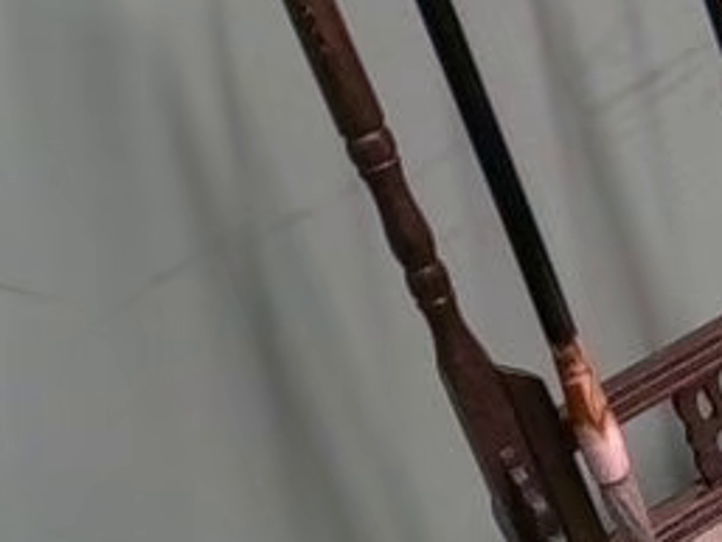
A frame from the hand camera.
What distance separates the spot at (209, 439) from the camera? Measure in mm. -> Looking through the camera, the spot at (209, 439) is about 377 millimeters away.
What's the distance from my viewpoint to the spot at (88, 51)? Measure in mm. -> Seen from the camera, the spot at (88, 51) lies at a depth of 342 millimeters.
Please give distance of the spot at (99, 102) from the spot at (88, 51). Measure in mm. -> Taking depth into account, the spot at (99, 102) and the spot at (88, 51) are 16 millimeters apart.
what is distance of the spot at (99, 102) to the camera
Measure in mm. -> From the lens, the spot at (99, 102) is about 346 millimeters away.
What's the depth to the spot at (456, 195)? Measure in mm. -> The camera is separated from the spot at (456, 195) by 385 millimeters.
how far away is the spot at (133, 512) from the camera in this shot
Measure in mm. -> The camera depth at the spot at (133, 512) is 375 millimeters.
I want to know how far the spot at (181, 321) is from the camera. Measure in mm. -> From the viewpoint of this photo, the spot at (181, 321) is 367 millimeters away.
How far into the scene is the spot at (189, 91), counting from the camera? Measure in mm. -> In camera coordinates, the spot at (189, 91) has a depth of 353 millimeters.
